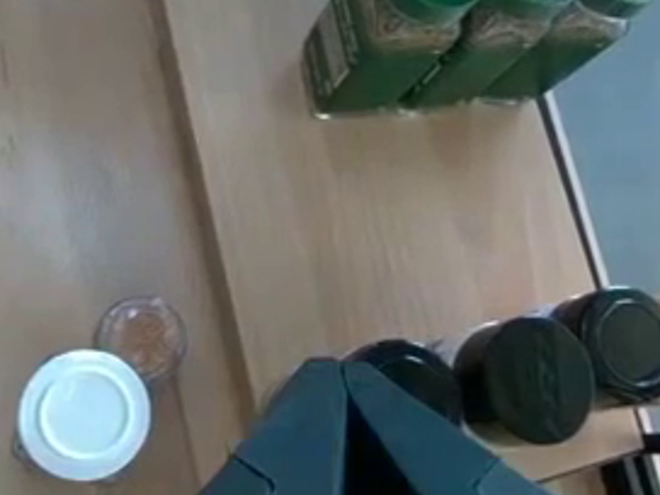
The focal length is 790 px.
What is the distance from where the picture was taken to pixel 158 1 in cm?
38.9

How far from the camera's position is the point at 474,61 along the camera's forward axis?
14.30 inches

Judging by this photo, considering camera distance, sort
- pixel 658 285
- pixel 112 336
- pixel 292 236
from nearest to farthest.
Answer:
pixel 112 336, pixel 292 236, pixel 658 285

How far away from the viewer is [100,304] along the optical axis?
14.87 inches

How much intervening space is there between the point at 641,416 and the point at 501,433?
19.2 centimetres

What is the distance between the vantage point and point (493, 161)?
1.395ft

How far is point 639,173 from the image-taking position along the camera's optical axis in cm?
162.0

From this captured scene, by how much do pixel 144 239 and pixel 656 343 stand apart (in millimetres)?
237

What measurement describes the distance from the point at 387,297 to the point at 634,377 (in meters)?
0.12

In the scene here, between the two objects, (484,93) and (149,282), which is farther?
(484,93)

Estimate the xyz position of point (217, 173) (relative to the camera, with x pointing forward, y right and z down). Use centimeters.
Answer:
(37.1, -5.4, -3.5)

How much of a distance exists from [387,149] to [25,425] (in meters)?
0.23

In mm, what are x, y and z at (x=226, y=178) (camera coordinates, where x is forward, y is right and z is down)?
(372, -50, -33)

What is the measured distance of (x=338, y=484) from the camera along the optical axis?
7.0cm

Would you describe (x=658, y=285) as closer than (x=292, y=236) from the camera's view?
No

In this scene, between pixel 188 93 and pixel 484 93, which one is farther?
pixel 484 93

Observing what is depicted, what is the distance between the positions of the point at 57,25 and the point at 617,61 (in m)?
1.49

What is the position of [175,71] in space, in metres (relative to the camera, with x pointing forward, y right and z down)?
(0.381, -0.076, -0.086)

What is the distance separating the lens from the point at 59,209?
0.38 m

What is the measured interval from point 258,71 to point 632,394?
0.738 ft

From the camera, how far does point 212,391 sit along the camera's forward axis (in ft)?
1.27

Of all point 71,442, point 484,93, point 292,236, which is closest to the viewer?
point 71,442

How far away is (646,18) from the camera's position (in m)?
1.73
